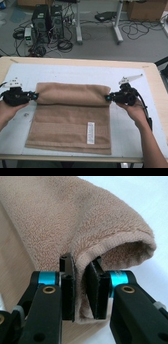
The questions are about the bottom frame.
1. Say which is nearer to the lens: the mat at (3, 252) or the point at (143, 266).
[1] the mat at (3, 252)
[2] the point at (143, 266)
[2]
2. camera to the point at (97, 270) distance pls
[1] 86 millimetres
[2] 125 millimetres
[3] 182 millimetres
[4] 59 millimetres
[1]
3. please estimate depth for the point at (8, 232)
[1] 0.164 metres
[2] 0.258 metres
[2]
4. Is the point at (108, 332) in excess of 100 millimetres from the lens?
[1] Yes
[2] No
[1]
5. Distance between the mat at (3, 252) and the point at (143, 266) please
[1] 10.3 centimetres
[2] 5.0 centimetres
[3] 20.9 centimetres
[3]
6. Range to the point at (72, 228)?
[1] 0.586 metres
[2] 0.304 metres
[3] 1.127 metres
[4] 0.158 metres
[4]
